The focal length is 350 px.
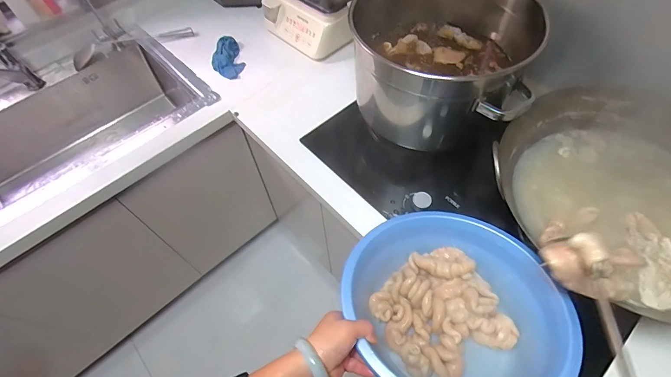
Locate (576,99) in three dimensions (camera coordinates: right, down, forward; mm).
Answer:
(473, -175, 676)

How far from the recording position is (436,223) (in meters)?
0.601

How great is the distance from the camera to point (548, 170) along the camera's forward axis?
2.137 ft

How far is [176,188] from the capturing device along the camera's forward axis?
1.078 m

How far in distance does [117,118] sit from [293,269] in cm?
103.0

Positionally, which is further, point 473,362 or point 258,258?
point 258,258

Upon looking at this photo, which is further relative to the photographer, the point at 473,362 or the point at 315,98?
the point at 315,98

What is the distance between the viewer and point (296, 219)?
170.6 centimetres

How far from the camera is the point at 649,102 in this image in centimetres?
66.7

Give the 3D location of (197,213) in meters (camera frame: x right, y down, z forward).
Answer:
(-0.504, 0.093, 1.260)

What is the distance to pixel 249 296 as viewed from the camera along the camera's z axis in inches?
67.04

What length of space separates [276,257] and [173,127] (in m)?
0.948

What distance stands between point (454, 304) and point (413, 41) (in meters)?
0.575

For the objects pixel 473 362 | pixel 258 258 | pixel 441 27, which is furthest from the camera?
pixel 258 258

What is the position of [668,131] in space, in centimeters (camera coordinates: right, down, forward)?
(63.5, -10.8, 65.9)

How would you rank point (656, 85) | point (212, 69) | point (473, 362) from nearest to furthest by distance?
1. point (473, 362)
2. point (656, 85)
3. point (212, 69)

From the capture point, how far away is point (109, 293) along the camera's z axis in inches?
48.02

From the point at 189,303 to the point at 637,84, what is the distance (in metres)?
1.693

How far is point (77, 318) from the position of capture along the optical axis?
1.194 metres

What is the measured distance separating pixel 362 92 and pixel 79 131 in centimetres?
112.0

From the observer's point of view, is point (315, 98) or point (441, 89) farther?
point (315, 98)

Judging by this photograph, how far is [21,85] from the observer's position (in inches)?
41.88

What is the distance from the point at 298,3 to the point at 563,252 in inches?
36.54
